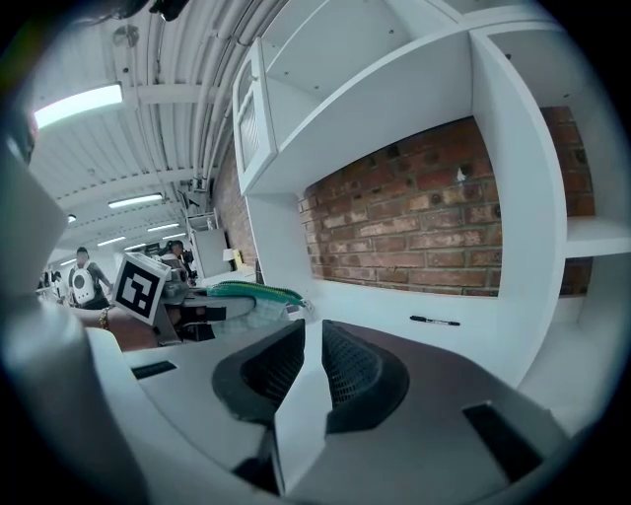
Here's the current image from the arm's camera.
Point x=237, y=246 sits 2.062 m from the camera.
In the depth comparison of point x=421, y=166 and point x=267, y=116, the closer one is point x=267, y=116.
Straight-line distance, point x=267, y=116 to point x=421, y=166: 0.446 m.
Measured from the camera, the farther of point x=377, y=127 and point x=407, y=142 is point x=407, y=142.
